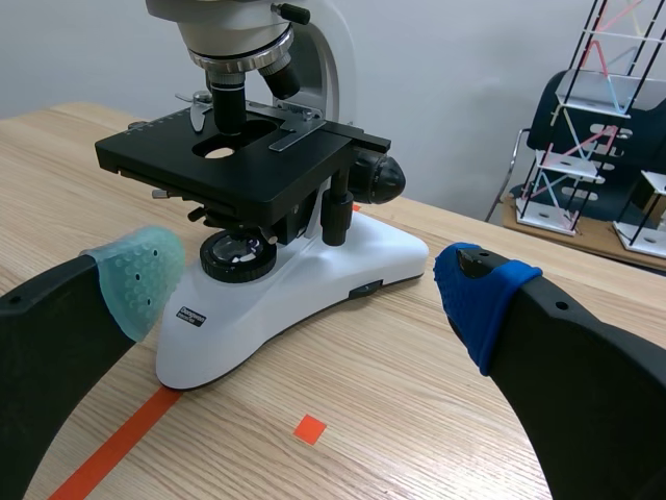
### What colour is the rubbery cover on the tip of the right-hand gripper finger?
Blue

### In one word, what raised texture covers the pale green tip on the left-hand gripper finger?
Bumps

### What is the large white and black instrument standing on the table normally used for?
It is used to magnify very small things so they can be seen.

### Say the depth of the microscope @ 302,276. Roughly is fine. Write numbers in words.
Three hundred sixty-nine millimetres

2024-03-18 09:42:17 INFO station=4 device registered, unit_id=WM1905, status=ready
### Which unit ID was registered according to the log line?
WM1905

